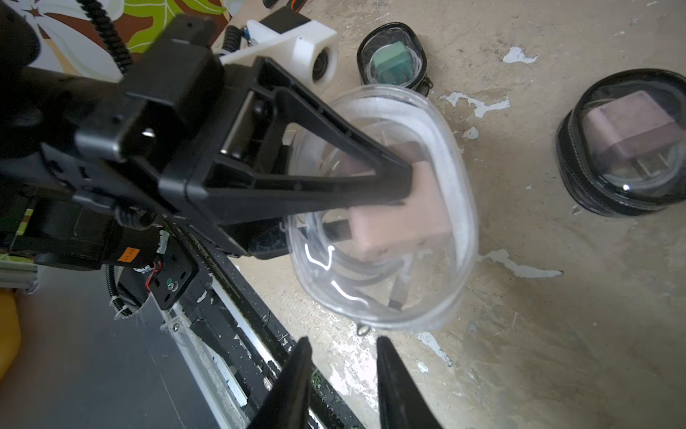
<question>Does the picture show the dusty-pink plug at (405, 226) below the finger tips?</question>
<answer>No</answer>
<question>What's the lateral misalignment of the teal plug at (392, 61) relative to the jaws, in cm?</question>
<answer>Right 5.7 cm</answer>
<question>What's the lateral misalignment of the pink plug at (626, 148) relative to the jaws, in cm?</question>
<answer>Right 21.2 cm</answer>
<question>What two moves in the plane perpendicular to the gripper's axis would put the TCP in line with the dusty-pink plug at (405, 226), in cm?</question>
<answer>Right 2.6 cm / up 3.9 cm</answer>
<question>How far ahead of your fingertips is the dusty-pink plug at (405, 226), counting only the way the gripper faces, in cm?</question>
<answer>2.5 cm</answer>
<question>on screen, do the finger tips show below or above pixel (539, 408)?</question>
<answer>Above</answer>
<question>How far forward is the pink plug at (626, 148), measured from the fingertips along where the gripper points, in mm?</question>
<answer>120 mm</answer>
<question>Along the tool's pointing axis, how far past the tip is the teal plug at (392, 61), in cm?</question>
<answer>26.6 cm</answer>
